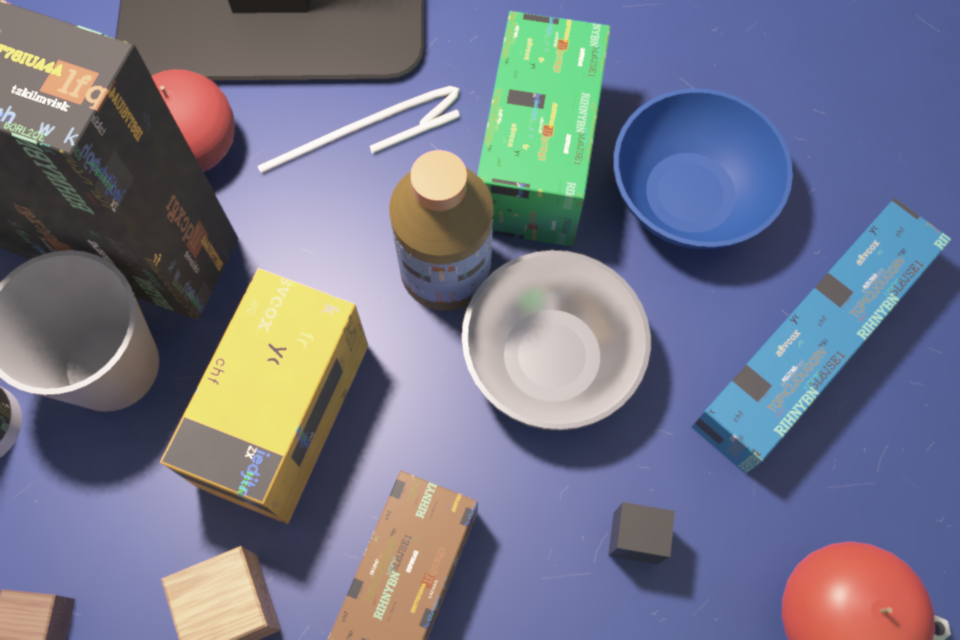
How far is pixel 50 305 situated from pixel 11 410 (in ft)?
0.233

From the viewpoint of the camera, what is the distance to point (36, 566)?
22.96 inches

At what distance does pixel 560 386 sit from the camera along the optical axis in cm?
61.8

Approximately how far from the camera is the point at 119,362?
0.543m

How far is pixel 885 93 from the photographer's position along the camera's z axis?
69.7cm

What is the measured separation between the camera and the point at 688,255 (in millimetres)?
654

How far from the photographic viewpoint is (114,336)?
2.061 ft

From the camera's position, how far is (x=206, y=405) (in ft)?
1.772

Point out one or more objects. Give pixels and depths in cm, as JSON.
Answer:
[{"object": "block", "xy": [641, 533], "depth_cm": 55.2}]

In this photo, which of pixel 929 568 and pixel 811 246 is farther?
pixel 811 246

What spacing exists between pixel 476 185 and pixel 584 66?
124 millimetres

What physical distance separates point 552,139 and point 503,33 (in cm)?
15.1

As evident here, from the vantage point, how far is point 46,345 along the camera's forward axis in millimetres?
599

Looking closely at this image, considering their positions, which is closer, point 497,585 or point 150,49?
point 497,585

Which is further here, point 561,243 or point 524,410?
point 561,243

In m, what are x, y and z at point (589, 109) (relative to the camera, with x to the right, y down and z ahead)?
(0.068, -0.130, 0.609)

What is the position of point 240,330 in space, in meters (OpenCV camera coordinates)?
(-0.135, 0.006, 0.555)

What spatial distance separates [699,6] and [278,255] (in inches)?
14.03
